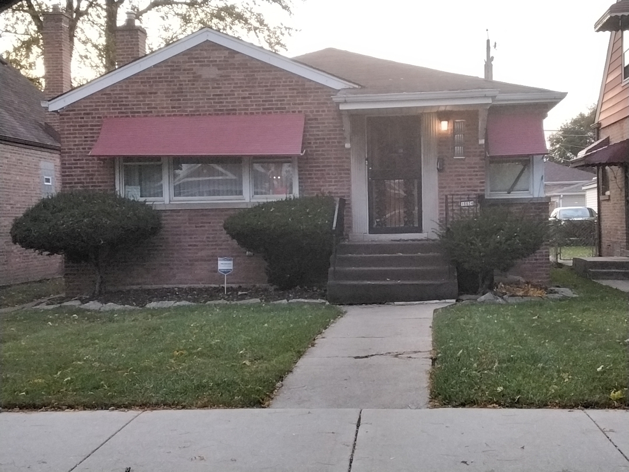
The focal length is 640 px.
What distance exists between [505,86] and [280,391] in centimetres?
843

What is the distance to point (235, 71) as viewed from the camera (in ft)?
37.5

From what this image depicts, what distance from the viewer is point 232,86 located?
11.4 m

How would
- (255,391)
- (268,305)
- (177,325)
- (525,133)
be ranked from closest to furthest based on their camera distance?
(255,391) → (177,325) → (268,305) → (525,133)

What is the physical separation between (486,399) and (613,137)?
511 inches

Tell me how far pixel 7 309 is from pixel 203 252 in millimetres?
3296

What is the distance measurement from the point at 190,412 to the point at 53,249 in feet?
21.4

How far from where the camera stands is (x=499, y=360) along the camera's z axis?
5.50m

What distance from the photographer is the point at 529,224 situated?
30.6 ft

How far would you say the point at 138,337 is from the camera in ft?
23.6

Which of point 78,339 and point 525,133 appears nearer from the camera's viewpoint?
point 78,339

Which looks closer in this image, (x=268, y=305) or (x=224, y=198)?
(x=268, y=305)

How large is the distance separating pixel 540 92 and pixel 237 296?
242 inches

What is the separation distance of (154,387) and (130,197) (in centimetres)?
689

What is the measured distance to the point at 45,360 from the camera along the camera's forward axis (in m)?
6.16

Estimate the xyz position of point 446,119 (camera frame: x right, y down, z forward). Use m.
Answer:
(2.27, -2.01, 11.09)

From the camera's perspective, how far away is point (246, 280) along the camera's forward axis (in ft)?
37.3

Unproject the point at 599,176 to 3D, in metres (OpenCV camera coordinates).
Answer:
(7.26, -1.51, 16.44)

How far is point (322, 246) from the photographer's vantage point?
10062 mm

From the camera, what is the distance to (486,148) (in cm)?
1116

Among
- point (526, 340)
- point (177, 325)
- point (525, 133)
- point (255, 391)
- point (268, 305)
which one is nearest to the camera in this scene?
point (255, 391)

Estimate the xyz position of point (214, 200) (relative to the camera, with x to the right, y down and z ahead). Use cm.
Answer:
(-177, -64, 1145)
